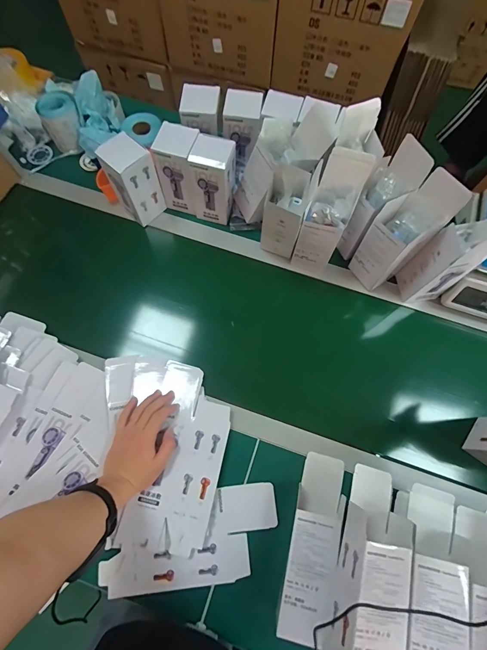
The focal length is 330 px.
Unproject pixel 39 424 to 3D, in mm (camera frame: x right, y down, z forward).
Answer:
(-351, 171, 566)

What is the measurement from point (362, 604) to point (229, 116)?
78.2cm

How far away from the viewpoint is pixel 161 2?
1.001 metres

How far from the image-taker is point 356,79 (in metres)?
1.068

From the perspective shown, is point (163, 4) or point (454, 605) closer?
point (454, 605)

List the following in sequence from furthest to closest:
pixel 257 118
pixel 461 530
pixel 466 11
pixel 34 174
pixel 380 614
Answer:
pixel 466 11, pixel 34 174, pixel 257 118, pixel 461 530, pixel 380 614

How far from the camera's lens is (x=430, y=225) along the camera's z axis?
540mm

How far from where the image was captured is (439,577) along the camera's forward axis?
16.57 inches

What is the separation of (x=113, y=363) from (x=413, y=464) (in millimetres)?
594

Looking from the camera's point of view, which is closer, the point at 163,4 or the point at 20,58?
the point at 20,58

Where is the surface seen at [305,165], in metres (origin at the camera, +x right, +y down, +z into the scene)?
(0.109, -0.279, 0.578)

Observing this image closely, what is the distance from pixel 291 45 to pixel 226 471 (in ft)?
4.044

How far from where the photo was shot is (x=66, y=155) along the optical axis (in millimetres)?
775

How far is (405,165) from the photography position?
546 mm

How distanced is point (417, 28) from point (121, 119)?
0.943 m

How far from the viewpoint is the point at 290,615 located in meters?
0.461

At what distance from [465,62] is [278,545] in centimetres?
239.3

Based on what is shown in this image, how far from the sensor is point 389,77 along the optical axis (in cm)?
104.1

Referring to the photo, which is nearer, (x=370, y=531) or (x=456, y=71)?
(x=370, y=531)

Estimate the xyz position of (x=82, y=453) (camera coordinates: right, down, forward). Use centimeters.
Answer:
(-27.9, 22.3, 56.9)

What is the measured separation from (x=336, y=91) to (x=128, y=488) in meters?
1.312

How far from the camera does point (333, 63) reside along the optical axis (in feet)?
3.429

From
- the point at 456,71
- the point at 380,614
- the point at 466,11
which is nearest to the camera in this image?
the point at 380,614
